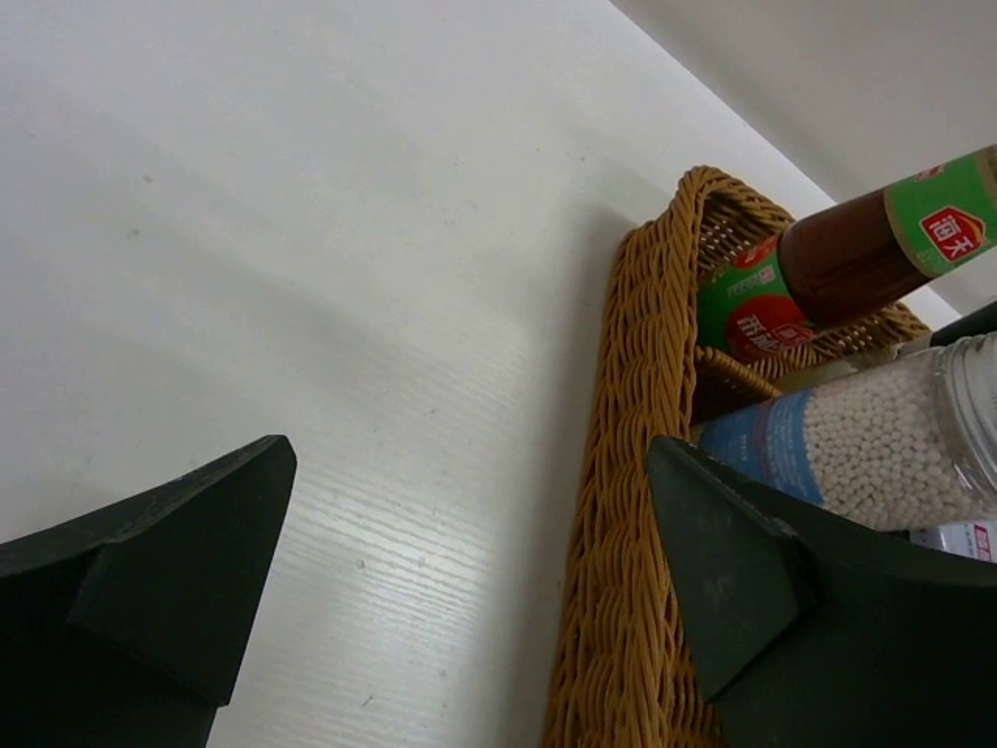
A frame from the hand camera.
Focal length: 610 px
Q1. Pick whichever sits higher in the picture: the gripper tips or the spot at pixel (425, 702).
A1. the gripper tips

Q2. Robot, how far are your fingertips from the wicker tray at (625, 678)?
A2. ~11.3 cm

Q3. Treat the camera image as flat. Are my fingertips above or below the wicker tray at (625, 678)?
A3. above

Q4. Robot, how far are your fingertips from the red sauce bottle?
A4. ~19.3 cm

